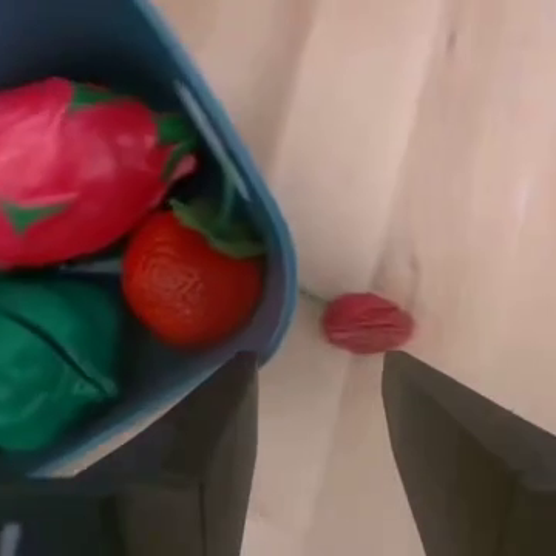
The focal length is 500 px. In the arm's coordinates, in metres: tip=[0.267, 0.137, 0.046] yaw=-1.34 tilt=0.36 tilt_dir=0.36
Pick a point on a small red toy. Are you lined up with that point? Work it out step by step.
Small red toy: at (366, 323)
Going straight down, the gripper lands at: (321, 335)
Gap right in the image ≈ 0.014 m
Gap up in the image ≈ 0.005 m
Image right, in the arm's axes = (cos(yaw), sin(yaw)) = (cos(-1.34), sin(-1.34)) = (0.229, -0.973)
Image up, in the arm's axes = (-sin(yaw), cos(yaw)) = (0.973, 0.229)
Move = gap right × image right + gap up × image up = 0.014 × (0.229, -0.973) + 0.005 × (0.973, 0.229) = (0.008, -0.012) m
Goal = tip + move = (0.267, 0.137) + (0.008, -0.012) = (0.275, 0.125) m
Distance to move = √(0.008² + (-0.012)²) = 0.014 m
Lined up (within 0.02 m)? 0.014 < 0.02, so yes
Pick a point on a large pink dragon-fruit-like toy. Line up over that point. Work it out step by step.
Large pink dragon-fruit-like toy: at (44, 155)
Going straight down, the gripper lands at: (321, 335)
Gap right in the image ≈ -0.070 m
Gap up in the image ≈ 0.049 m
Image right, in the arm's axes = (cos(yaw), sin(yaw)) = (cos(-1.34), sin(-1.34)) = (0.229, -0.973)
Image up, in the arm's axes = (-sin(yaw), cos(yaw)) = (0.973, 0.229)
Move = gap right × image right + gap up × image up = -0.070 × (0.229, -0.973) + 0.049 × (0.973, 0.229) = (0.032, 0.079) m
Goal = tip + move = (0.267, 0.137) + (0.032, 0.079) = (0.299, 0.216) m
Distance to move = √(0.032² + 0.079²) = 0.085 m
Lined up before moving (within 0.02 m)? 0.085 ≥ 0.02, so no
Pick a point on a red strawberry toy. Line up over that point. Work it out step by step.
Red strawberry toy: at (190, 278)
Going straight down, the gripper lands at: (321, 335)
Gap right in the image ≈ -0.037 m
Gap up in the image ≈ 0.019 m
Image right, in the arm's axes = (cos(yaw), sin(yaw)) = (cos(-1.34), sin(-1.34)) = (0.229, -0.973)
Image up, in the arm's axes = (-sin(yaw), cos(yaw)) = (0.973, 0.229)
Move = gap right × image right + gap up × image up = -0.037 × (0.229, -0.973) + 0.019 × (0.973, 0.229) = (0.010, 0.040) m
Goal = tip + move = (0.267, 0.137) + (0.010, 0.040) = (0.277, 0.177) m
Distance to move = √(0.010² + 0.040²) = 0.041 m
Lined up before moving (within 0.02 m)? 0.041 ≥ 0.02, so no
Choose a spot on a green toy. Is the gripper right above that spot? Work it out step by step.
Green toy: at (22, 355)
Going straight down, the gripper lands at: (321, 335)
Gap right in the image ≈ -0.083 m
Gap up in the image ≈ -0.002 m
Image right, in the arm's axes = (cos(yaw), sin(yaw)) = (cos(-1.34), sin(-1.34)) = (0.229, -0.973)
Image up, in the arm's axes = (-sin(yaw), cos(yaw)) = (0.973, 0.229)
Move = gap right × image right + gap up × image up = -0.083 × (0.229, -0.973) + (-0.002) × (0.973, 0.229) = (-0.021, 0.080) m
Goal = tip + move = (0.267, 0.137) + (-0.021, 0.080) = (0.246, 0.217) m
Distance to move = √((-0.021)² + 0.080²) = 0.083 m
Lined up (within 0.02 m)? 0.083 ≥ 0.02, so no
